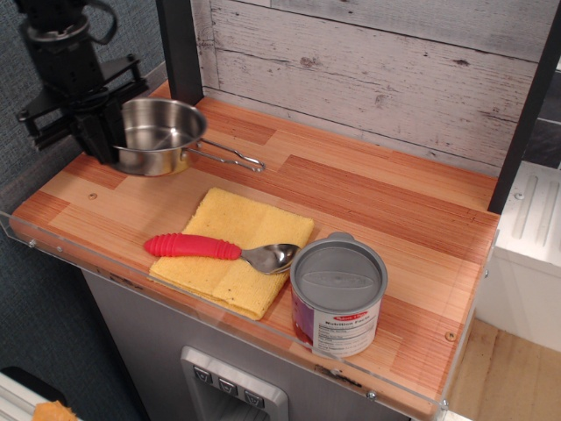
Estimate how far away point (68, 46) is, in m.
0.358
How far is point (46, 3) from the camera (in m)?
0.337
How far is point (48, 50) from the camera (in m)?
0.357
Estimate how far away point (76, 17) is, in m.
0.355
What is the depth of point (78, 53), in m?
0.365
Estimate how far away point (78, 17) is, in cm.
35.9
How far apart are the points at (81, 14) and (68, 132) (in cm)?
8.4
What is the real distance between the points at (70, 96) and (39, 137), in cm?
3.6
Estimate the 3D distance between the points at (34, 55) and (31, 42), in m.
0.012
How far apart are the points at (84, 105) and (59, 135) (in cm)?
3.1
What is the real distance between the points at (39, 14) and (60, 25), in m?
0.014
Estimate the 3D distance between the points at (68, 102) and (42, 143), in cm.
3.5
